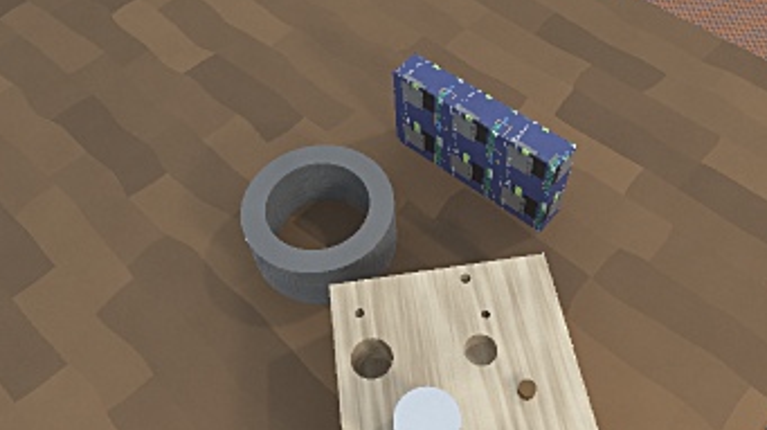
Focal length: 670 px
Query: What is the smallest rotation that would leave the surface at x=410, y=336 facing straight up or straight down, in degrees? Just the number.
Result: 0
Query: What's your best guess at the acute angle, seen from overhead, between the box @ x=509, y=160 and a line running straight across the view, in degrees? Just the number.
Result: 42
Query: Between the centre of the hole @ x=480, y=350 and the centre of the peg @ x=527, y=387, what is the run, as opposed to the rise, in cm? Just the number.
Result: 4
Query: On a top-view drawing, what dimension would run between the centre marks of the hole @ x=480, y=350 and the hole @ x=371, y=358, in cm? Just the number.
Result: 7
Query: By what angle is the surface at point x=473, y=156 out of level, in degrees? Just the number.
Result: 90
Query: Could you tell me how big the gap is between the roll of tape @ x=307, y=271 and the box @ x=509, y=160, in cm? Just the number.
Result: 5
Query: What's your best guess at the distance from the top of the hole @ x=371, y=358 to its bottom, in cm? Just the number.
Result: 3
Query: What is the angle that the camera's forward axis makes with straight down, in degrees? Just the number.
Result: 33
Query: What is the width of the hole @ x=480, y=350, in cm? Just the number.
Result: 2
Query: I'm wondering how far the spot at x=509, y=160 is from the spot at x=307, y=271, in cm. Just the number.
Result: 16
